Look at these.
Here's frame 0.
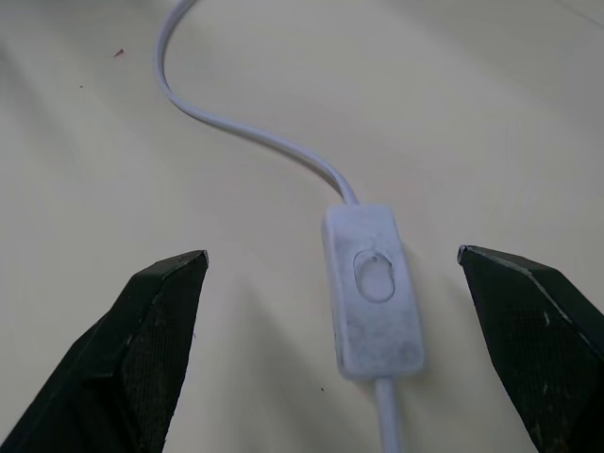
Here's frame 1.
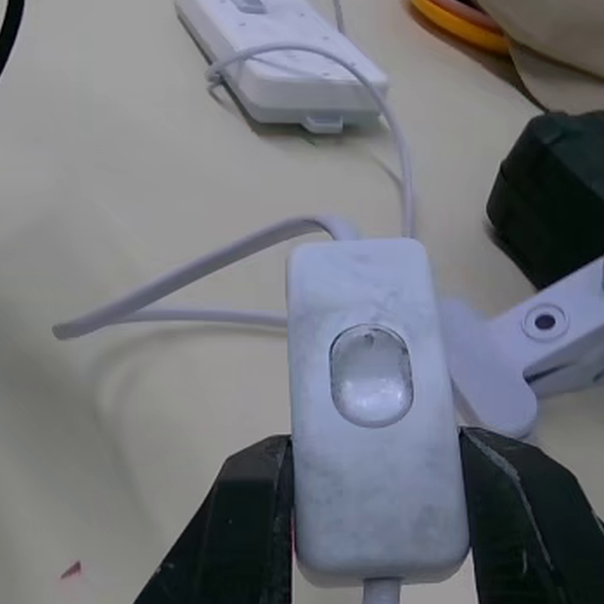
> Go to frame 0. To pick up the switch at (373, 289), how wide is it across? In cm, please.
1.2
